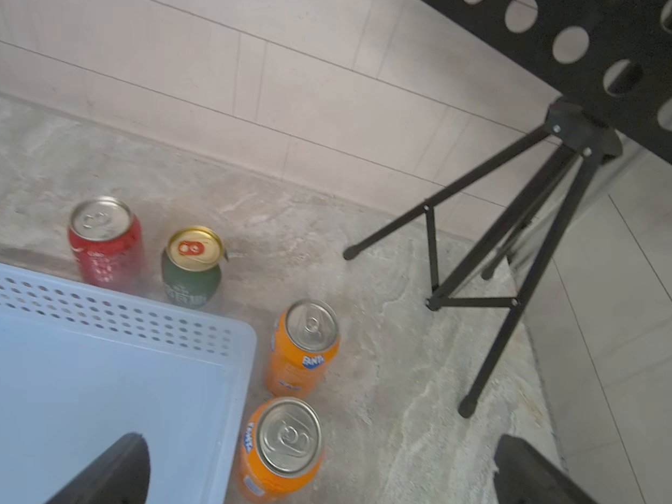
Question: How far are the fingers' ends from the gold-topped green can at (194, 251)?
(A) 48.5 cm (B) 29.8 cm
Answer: B

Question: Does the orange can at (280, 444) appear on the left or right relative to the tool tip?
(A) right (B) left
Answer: B

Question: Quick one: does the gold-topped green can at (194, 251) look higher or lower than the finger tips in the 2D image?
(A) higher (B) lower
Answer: A

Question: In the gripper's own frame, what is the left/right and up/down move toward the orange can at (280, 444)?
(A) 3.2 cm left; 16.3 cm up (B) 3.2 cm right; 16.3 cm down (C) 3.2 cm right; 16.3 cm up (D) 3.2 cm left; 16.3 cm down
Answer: D

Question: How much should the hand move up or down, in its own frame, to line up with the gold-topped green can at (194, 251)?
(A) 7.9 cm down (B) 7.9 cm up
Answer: A

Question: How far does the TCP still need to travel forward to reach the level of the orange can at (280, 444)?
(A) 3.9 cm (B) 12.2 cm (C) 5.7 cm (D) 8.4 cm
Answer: B

